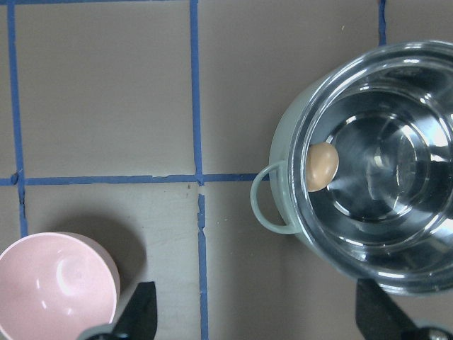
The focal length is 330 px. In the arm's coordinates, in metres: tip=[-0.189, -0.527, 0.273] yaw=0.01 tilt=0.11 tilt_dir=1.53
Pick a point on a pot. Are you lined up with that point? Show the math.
Pot: at (379, 222)
Going straight down, the gripper lands at: (238, 214)
Offset right in the image ≈ 0.169 m
Offset up in the image ≈ -0.008 m
Image right, in the arm's axes = (cos(yaw), sin(yaw)) = (cos(0.01), sin(0.01)) = (1.000, 0.010)
Image up, in the arm's axes = (-sin(yaw), cos(yaw)) = (-0.010, 1.000)
Move = offset right × image right + offset up × image up = 0.169 × (1.000, 0.010) + (-0.008) × (-0.010, 1.000) = (0.169, -0.006) m
Goal = tip + move = (-0.189, -0.527) + (0.169, -0.006) = (-0.020, -0.533) m
Distance to move = √(0.169² + (-0.006)²) = 0.169 m
Lined up (within 0.02 m)? 0.169 ≥ 0.02, so no
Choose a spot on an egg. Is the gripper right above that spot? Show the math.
Egg: at (321, 166)
Going straight down, the gripper lands at: (238, 214)
Offset right in the image ≈ 0.090 m
Offset up in the image ≈ 0.062 m
Image right, in the arm's axes = (cos(yaw), sin(yaw)) = (cos(0.01), sin(0.01)) = (1.000, 0.010)
Image up, in the arm's axes = (-sin(yaw), cos(yaw)) = (-0.010, 1.000)
Move = offset right × image right + offset up × image up = 0.090 × (1.000, 0.010) + 0.062 × (-0.010, 1.000) = (0.089, 0.063) m
Goal = tip + move = (-0.189, -0.527) + (0.089, 0.063) = (-0.100, -0.464) m
Distance to move = √(0.089² + 0.063²) = 0.109 m
Lined up (within 0.02 m)? 0.109 ≥ 0.02, so no
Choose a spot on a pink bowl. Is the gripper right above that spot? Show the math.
Pink bowl: at (60, 278)
Going straight down, the gripper lands at: (238, 214)
Offset right in the image ≈ -0.239 m
Offset up in the image ≈ -0.080 m
Image right, in the arm's axes = (cos(yaw), sin(yaw)) = (cos(0.01), sin(0.01)) = (1.000, 0.010)
Image up, in the arm's axes = (-sin(yaw), cos(yaw)) = (-0.010, 1.000)
Move = offset right × image right + offset up × image up = -0.239 × (1.000, 0.010) + (-0.080) × (-0.010, 1.000) = (-0.238, -0.082) m
Goal = tip + move = (-0.189, -0.527) + (-0.238, -0.082) = (-0.427, -0.609) m
Distance to move = √((-0.238)² + (-0.082)²) = 0.252 m
Lined up (within 0.02 m)? 0.252 ≥ 0.02, so no
